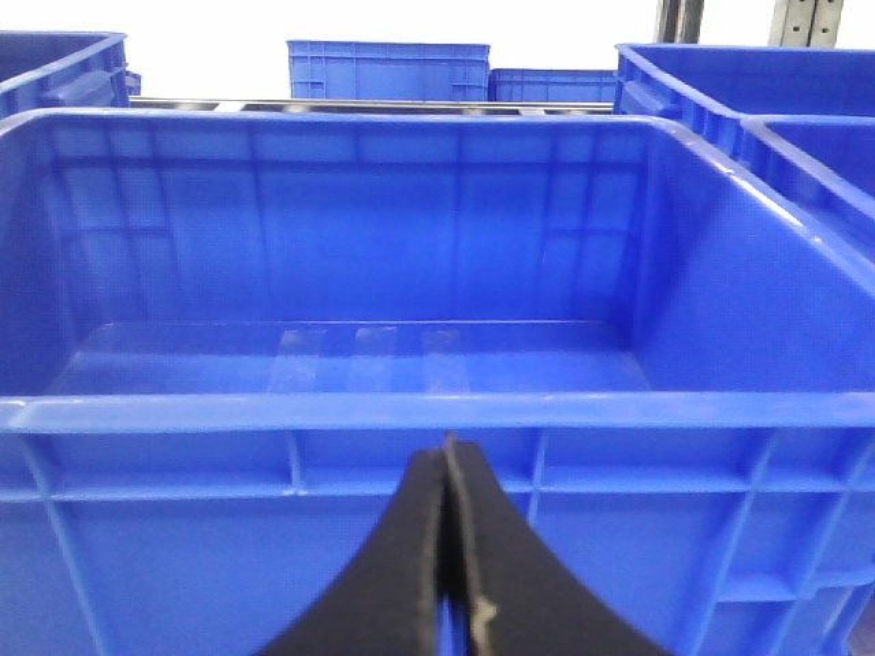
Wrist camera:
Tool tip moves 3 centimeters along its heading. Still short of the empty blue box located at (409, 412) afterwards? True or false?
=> True
